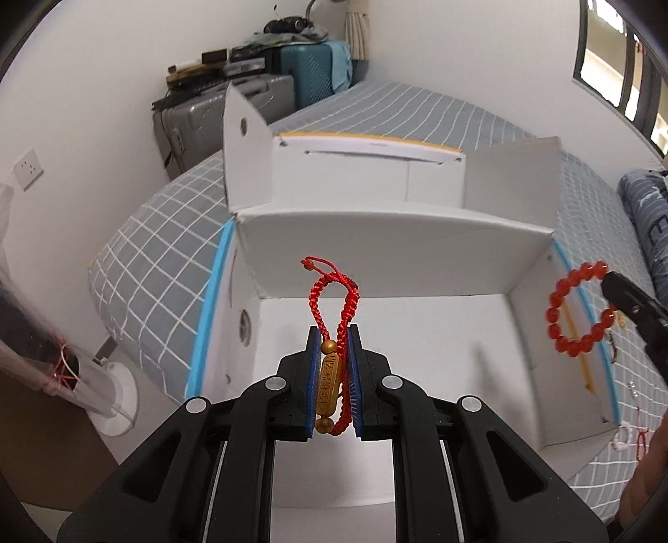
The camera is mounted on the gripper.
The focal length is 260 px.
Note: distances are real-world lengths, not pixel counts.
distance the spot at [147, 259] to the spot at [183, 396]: 206 millimetres
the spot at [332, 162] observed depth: 389 millimetres
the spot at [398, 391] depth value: 69 millimetres
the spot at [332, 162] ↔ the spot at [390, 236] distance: 234 millimetres
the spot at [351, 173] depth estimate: 397 millimetres
